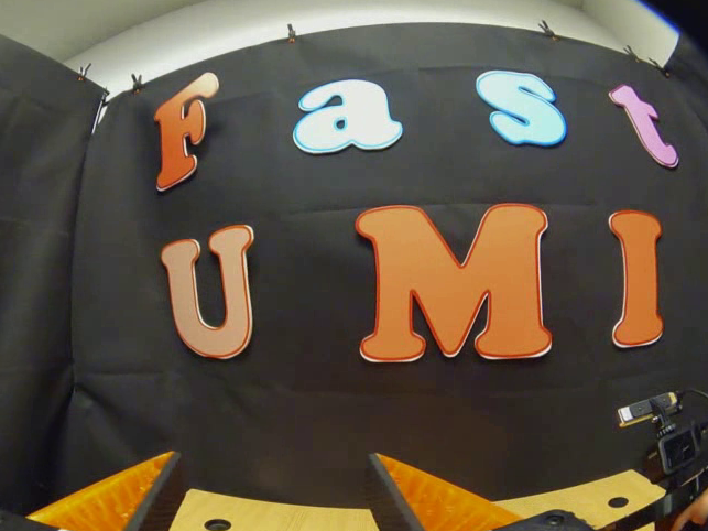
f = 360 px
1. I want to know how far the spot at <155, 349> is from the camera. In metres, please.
About 0.76 m.
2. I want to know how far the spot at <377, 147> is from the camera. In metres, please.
About 0.79 m.
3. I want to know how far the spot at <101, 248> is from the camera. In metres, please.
About 0.81 m.
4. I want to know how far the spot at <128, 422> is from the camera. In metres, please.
About 0.67 m.
